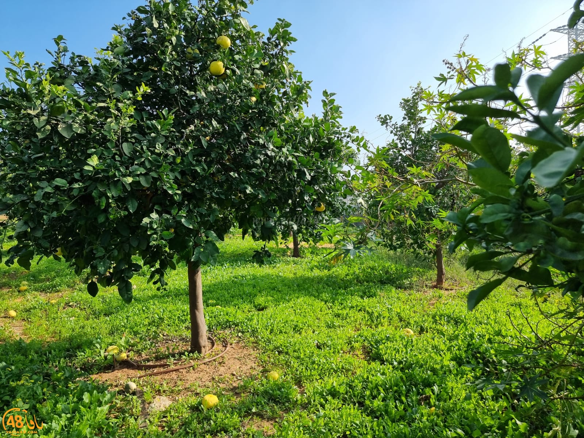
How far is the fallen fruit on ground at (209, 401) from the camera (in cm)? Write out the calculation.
Edges: (201, 401), (218, 401)
Actual span ~ 13.5 cm
Span in pixels = 218 - 201 = 17 px
Focal length ~ 330 px
Distance = focal length * actual span / span in pixels = 330 * 13.5 / 17 = 262.1 cm
